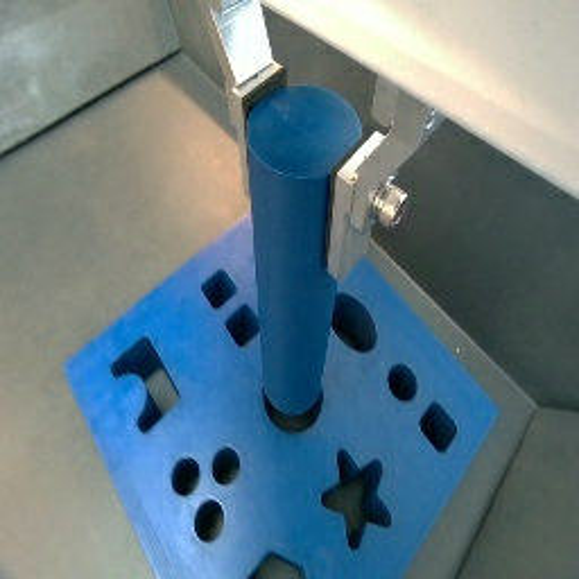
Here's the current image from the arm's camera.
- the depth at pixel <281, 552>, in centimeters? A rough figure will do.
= 21
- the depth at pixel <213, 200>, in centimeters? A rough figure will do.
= 40
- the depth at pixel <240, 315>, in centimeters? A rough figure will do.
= 29
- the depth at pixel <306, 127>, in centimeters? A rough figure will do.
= 12
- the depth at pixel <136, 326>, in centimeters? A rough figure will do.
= 27
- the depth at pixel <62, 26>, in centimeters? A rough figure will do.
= 41
